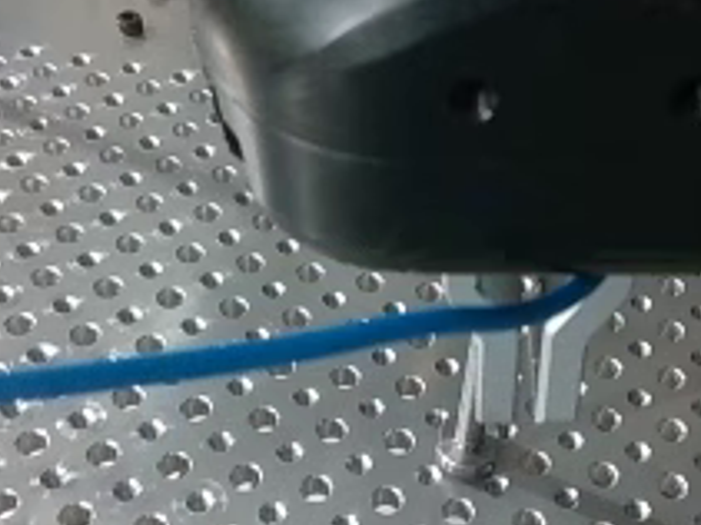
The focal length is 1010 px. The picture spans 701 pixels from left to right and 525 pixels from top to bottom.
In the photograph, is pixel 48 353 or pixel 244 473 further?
pixel 48 353

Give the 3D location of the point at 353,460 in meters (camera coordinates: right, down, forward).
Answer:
(0.001, 0.057, 0.288)

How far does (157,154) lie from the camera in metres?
0.37

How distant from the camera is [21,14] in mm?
430

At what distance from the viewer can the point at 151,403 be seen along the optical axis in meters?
0.30

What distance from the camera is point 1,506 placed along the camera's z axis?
0.905 ft

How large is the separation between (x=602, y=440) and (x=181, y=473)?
0.12 meters

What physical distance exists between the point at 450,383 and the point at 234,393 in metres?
0.07

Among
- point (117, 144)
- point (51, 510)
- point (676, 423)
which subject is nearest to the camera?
point (51, 510)

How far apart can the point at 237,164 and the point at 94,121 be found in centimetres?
5.7

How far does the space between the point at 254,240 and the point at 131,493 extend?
0.324 ft

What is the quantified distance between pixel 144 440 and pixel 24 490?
3.3cm

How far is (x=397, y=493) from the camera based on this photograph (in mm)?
279

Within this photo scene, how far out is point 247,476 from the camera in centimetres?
28.6

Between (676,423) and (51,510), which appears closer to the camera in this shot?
(51,510)

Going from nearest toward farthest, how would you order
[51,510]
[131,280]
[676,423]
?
[51,510] < [676,423] < [131,280]

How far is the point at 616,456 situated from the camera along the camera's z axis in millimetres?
287

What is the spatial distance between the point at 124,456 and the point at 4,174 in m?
0.13

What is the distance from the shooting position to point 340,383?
31.2 cm

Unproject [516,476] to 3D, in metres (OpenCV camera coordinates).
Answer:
(0.047, 0.061, 0.282)

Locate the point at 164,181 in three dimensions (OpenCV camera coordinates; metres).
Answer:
(-0.064, -0.028, 0.364)

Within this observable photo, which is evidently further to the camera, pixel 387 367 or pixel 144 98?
pixel 144 98

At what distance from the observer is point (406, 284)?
333 millimetres
